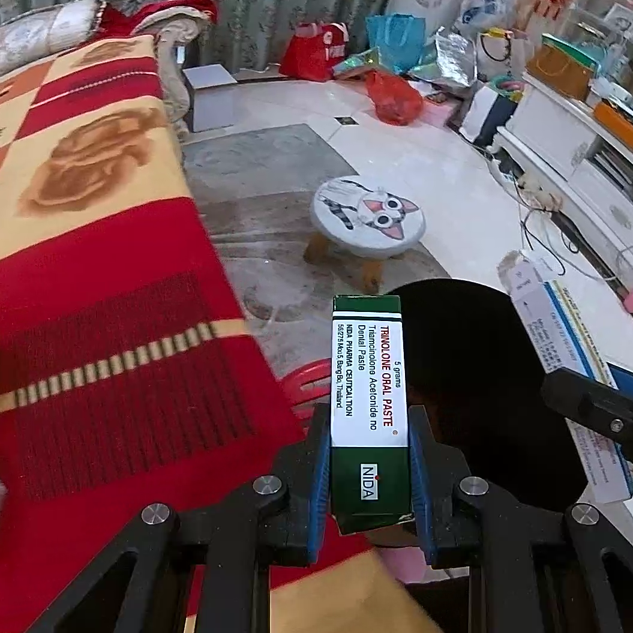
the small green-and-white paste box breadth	2.4 centimeters
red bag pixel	(x=394, y=97)
